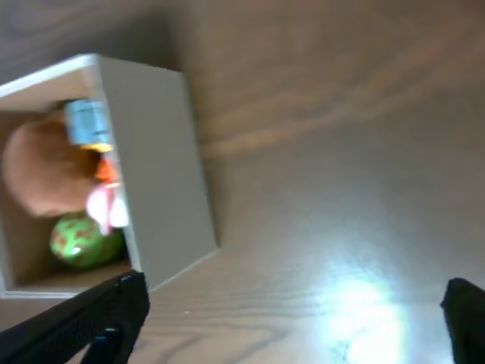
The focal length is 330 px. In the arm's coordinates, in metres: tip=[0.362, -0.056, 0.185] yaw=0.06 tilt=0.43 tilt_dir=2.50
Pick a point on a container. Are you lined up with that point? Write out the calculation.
Container: at (160, 172)
Where the gripper would land: (371, 187)
Offset right in the picture ≈ -0.172 m
Offset up in the picture ≈ 0.012 m
Picture right, in the arm's axes = (cos(yaw), sin(yaw)) = (cos(0.06), sin(0.06)) = (0.998, 0.060)
Picture up, in the arm's axes = (-sin(yaw), cos(yaw)) = (-0.060, 0.998)
Move = offset right * picture right + offset up * picture up = -0.172 * (0.998, 0.060) + 0.012 * (-0.060, 0.998) = (-0.172, 0.002) m
New position = tip + move = (0.362, -0.056) + (-0.172, 0.002) = (0.190, -0.054) m
Length of the move = sqrt((-0.172)^2 + 0.002^2) = 0.172 m
Lined up (within 0.02 m)? 0.172 >= 0.02, so no
